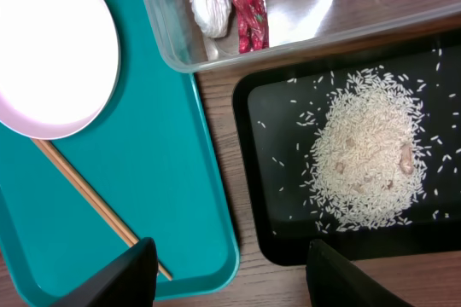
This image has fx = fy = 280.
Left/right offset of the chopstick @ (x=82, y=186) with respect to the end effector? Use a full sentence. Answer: Measured sideways from the fingers, the position of the chopstick @ (x=82, y=186) is 17.7 centimeters to the left.
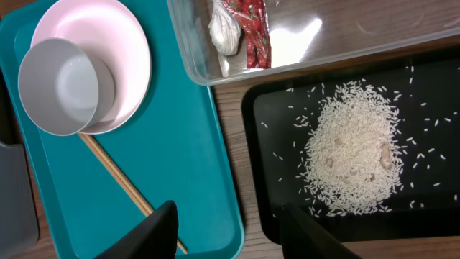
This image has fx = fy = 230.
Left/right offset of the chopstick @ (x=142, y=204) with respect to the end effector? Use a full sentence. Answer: Measured sideways from the fingers, the position of the chopstick @ (x=142, y=204) is 12.4 centimeters to the left.
